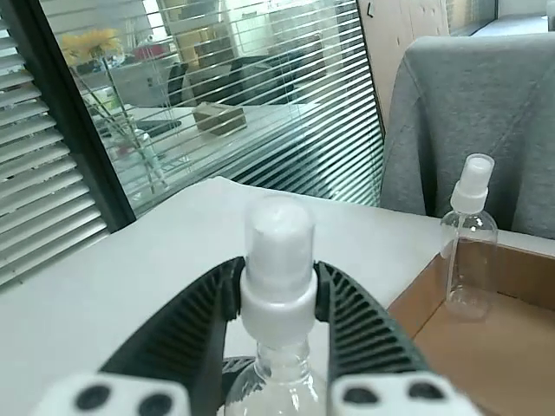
Q1. Estimate the camera's range to the point at [534, 168].
A1. 40cm

Q2. What depth would a depth sensor at the camera report for the point at [178, 325]?
A2. 10cm

Q3. So how far away from us is the point at [414, 205] in this picture?
A3. 53cm

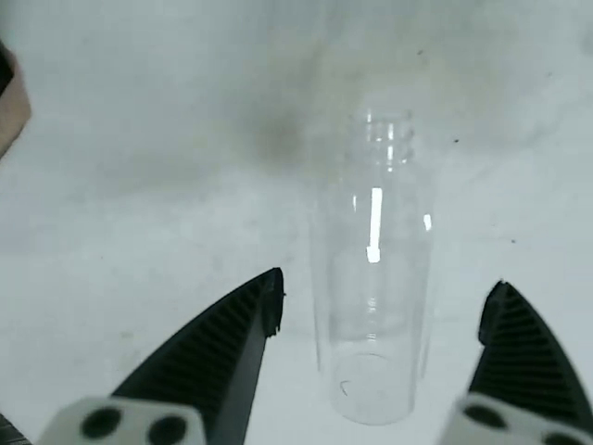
Q4. Estimate the camera's range to the point at [316, 311].
A4. 19cm

Q5. What depth would a depth sensor at the camera report for the uncapped bottle at [376, 307]?
A5. 19cm

Q6. So how far away from us is the point at [530, 260] in this picture?
A6. 18cm

